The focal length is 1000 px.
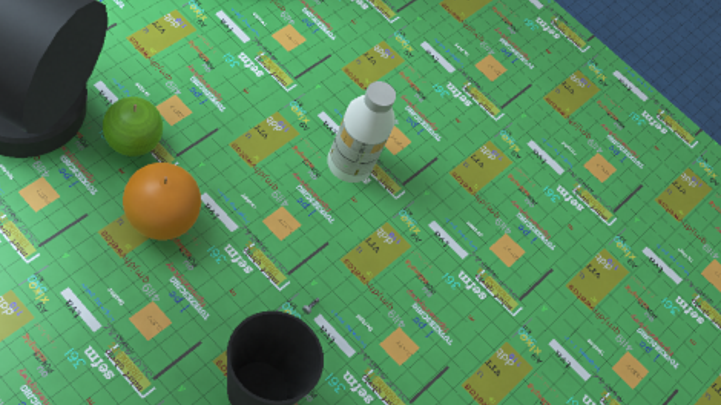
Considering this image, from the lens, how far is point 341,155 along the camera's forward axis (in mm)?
1072

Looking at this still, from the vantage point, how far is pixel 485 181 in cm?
115.1

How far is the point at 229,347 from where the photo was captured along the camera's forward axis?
0.874m

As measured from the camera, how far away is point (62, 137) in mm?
1017

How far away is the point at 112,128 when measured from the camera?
1.008m

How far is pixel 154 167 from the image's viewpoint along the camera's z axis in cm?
97.4

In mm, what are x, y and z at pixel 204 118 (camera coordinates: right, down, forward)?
(-173, -93, 1098)

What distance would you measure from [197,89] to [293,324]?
13.30 inches

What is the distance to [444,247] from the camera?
1093mm

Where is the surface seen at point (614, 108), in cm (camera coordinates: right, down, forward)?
(31.3, -11.7, 125.6)

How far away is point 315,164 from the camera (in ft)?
3.622
